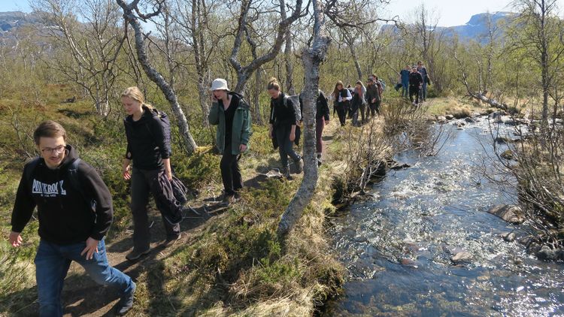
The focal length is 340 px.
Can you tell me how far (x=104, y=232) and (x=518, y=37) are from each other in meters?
14.3

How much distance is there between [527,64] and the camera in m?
13.2

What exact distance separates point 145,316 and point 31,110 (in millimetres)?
13123

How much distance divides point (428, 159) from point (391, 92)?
10.8m

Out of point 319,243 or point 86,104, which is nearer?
point 319,243

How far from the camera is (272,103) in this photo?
250 inches

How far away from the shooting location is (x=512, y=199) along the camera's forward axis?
21.9 ft

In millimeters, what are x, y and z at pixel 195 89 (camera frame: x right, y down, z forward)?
(-4021, -3248, 15875)

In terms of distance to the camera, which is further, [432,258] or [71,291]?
[432,258]

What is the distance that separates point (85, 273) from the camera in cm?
402

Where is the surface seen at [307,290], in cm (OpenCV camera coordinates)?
(31, 160, 412)

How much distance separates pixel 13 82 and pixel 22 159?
44.5 feet

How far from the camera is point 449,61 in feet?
75.2

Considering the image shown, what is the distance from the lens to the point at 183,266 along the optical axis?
4.12m

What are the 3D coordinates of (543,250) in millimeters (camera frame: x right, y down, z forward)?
(3928, 1385, 5109)

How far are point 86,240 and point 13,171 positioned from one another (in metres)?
7.54

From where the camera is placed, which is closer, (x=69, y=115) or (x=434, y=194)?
(x=434, y=194)

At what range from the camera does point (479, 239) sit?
5.74 metres

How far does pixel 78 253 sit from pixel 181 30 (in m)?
11.6

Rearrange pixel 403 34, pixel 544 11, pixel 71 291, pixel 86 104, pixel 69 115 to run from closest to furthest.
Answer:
pixel 71 291 → pixel 403 34 → pixel 544 11 → pixel 69 115 → pixel 86 104

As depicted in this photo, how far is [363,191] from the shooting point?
7863 mm

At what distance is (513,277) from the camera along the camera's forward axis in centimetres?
471

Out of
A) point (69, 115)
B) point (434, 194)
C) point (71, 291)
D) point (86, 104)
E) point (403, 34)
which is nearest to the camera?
point (71, 291)
